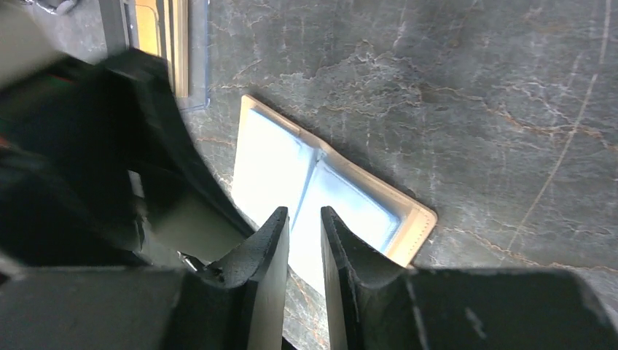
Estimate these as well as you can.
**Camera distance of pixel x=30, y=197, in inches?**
3.0

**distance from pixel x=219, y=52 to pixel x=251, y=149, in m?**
0.078

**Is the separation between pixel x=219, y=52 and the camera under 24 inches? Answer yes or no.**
yes

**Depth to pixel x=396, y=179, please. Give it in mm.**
179

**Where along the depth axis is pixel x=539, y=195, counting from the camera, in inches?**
5.4

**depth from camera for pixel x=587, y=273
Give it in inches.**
5.3

